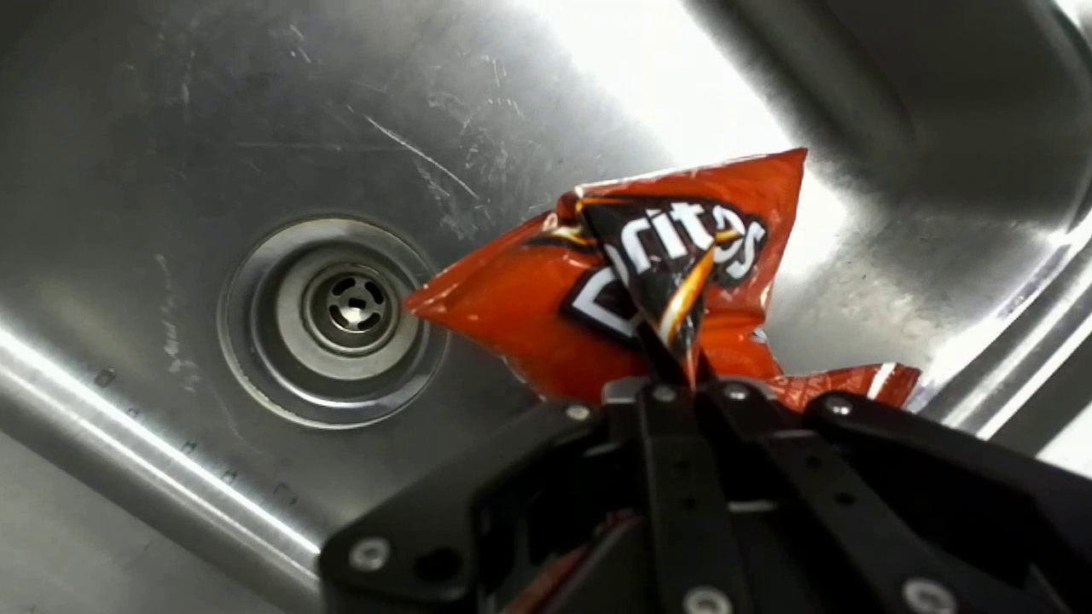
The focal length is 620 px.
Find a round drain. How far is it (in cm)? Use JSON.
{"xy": [335, 356], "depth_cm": 35.9}
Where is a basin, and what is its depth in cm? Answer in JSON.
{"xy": [267, 150], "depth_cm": 30.7}
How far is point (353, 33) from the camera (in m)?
0.298
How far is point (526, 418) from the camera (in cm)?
11.8
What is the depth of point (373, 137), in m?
0.311
